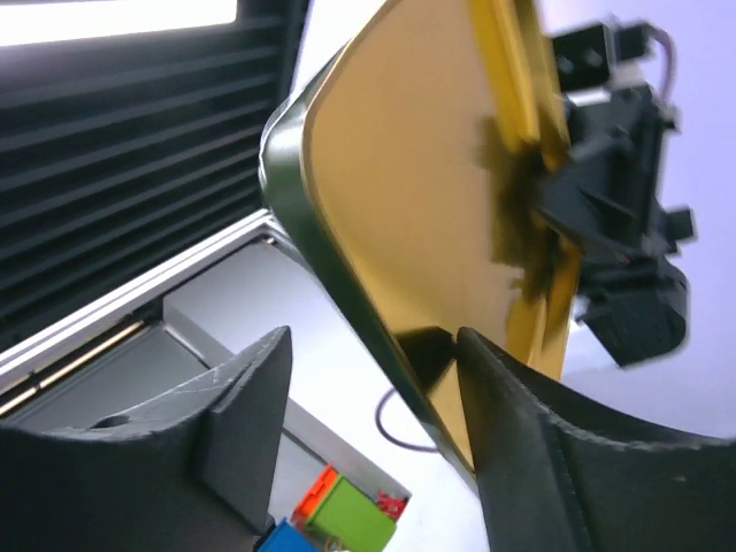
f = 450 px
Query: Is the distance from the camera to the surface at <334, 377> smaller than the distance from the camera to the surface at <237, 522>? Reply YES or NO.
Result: NO
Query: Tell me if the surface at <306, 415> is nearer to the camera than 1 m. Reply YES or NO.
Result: NO
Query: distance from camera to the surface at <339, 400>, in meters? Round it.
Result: 2.3
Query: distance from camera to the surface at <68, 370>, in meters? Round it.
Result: 2.3
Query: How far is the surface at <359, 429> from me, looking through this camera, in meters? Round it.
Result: 2.3
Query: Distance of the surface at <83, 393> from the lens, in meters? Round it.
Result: 2.3
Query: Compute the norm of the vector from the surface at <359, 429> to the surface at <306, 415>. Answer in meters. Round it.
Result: 0.3
